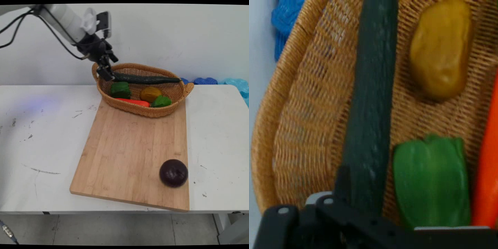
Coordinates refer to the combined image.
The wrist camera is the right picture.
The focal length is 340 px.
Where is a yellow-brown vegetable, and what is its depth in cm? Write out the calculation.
Pixel: (440, 47)
Endpoints: (410, 45), (469, 53)
Size in pixels = √((469 − 410)² + (53 − 45)²) = 60 px
Actual size ≈ 5.5 cm
Depth = focal length × actual size / size in pixels = 340 × 5.5 / 60 = 31.2 cm
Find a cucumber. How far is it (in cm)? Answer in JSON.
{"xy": [372, 102], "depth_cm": 28.2}
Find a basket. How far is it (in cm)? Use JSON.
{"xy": [301, 141], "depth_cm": 36.8}
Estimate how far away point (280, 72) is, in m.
0.335
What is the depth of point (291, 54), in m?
0.339
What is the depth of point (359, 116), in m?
0.280
